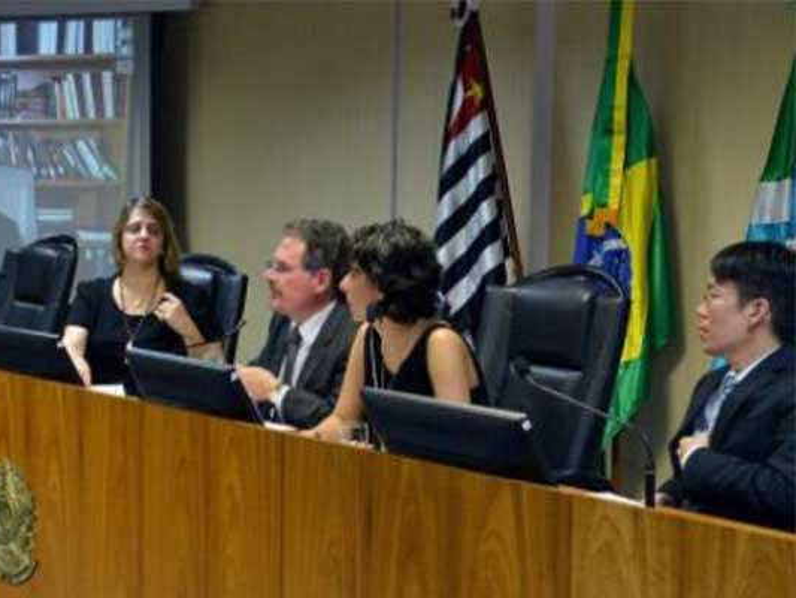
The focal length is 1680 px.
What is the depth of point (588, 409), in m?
2.229
